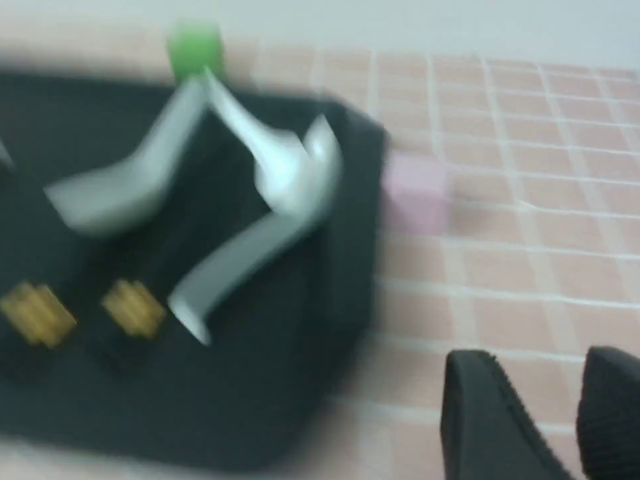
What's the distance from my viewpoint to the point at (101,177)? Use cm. 39.1 centimeters
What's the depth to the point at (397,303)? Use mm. 331 millimeters
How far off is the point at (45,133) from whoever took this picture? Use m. 0.422 meters
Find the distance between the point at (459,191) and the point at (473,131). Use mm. 83 millimeters
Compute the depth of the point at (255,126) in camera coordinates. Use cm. 38.7 centimeters
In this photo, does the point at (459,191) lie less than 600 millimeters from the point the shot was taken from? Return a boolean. true
